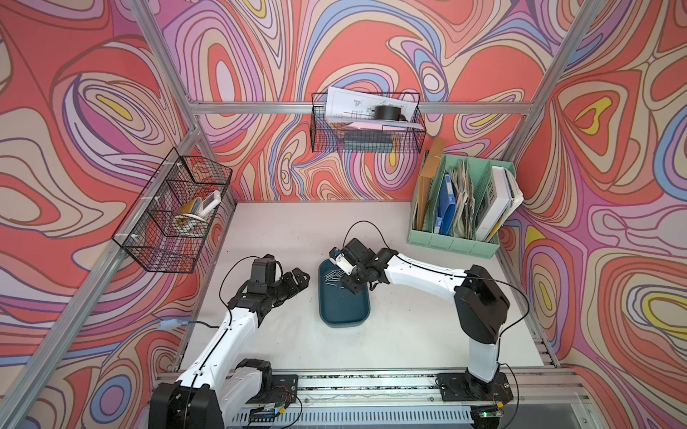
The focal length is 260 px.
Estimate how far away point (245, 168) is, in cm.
112.3
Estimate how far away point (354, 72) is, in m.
0.849
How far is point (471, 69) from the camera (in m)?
0.842
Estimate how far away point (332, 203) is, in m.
1.256
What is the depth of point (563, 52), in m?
0.776
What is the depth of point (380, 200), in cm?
126.1
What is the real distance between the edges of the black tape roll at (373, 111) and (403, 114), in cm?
9.6
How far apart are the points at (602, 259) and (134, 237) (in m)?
1.188
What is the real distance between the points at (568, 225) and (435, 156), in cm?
44.3
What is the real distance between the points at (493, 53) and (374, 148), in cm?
46.1
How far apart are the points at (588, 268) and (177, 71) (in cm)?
134.6
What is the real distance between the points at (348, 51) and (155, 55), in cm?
56.6
